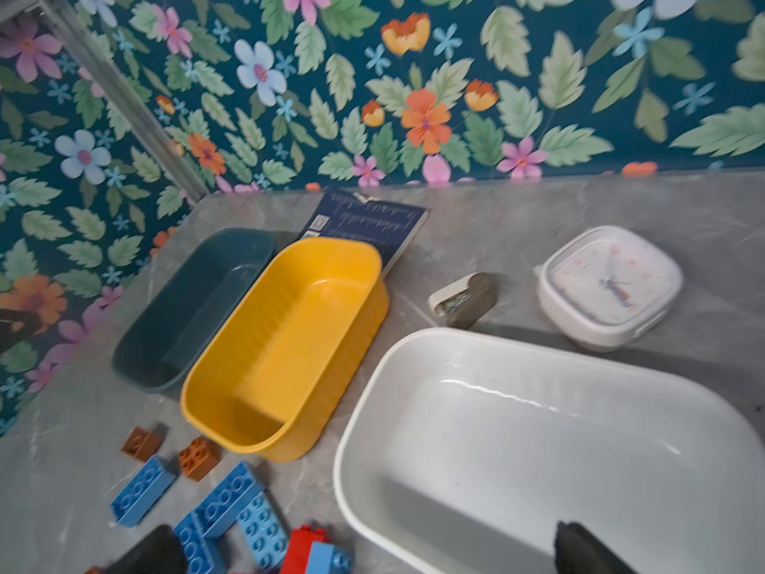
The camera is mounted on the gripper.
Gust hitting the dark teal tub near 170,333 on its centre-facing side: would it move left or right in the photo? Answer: left
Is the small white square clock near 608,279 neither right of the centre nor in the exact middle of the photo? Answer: no
